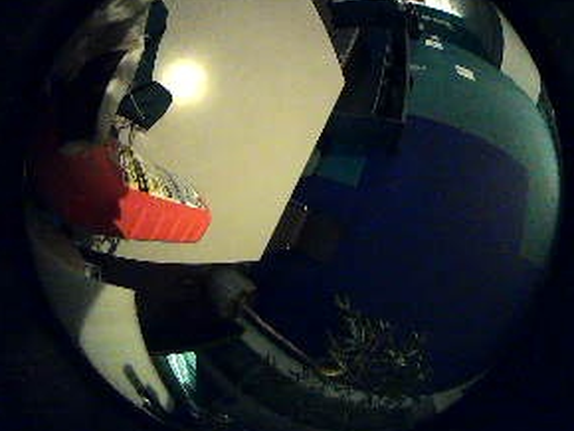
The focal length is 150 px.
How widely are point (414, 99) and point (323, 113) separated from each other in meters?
1.55

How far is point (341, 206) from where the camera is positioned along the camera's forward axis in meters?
1.41

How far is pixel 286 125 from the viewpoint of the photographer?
354mm

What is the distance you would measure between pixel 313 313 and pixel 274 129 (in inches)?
70.35

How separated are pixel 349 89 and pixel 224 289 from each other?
2.12 metres

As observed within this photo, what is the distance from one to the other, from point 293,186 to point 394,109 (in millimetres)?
1183

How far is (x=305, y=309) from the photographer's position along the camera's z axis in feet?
5.14

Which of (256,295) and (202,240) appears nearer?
(202,240)

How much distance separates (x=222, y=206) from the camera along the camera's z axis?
0.32 metres

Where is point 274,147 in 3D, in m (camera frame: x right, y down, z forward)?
(-0.035, -0.176, 0.361)

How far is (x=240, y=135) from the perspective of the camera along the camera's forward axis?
275 millimetres

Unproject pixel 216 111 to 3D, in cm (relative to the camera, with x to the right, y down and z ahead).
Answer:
(-13.2, -18.2, 21.5)

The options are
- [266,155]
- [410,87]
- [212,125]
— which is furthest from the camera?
[410,87]

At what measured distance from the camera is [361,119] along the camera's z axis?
819 millimetres

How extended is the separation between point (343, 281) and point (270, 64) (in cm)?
162.3

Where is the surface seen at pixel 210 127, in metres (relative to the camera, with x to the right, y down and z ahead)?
(-0.142, -0.153, 0.223)

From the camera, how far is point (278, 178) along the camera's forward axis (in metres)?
0.42

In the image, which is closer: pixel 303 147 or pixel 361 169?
pixel 303 147

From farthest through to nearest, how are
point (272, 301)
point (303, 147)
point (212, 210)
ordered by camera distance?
point (272, 301) > point (303, 147) > point (212, 210)

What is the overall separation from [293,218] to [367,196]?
0.71 m

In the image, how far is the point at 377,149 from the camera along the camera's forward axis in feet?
3.72

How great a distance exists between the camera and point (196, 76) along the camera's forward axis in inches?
6.00

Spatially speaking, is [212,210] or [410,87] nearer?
[212,210]
